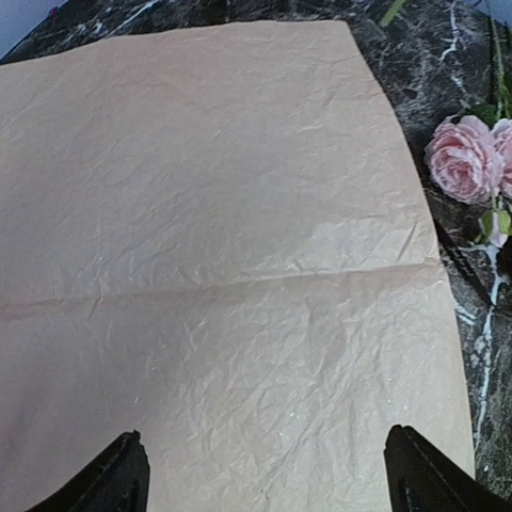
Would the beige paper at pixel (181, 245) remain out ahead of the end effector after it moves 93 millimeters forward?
yes
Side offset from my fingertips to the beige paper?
61 millimeters left
